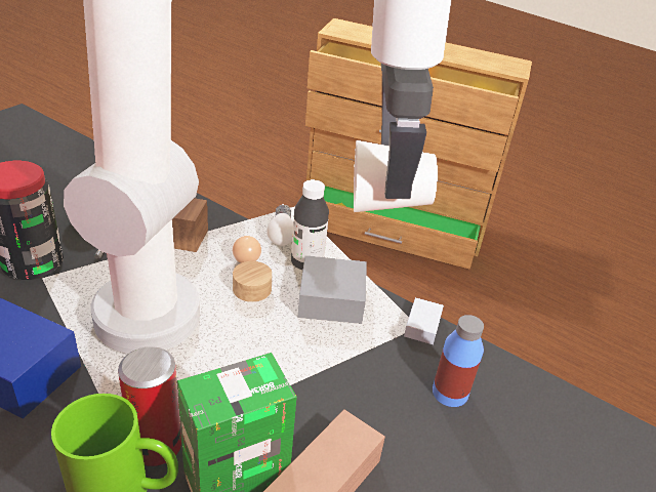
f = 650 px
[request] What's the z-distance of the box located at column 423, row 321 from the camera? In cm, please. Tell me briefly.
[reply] About 88.6 cm from the camera.
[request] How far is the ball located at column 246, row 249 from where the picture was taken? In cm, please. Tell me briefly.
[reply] Its depth is about 95.6 cm.
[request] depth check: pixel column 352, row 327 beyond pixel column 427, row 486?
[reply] Yes
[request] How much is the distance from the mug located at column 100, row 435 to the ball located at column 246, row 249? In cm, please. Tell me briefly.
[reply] approx 35.7 cm
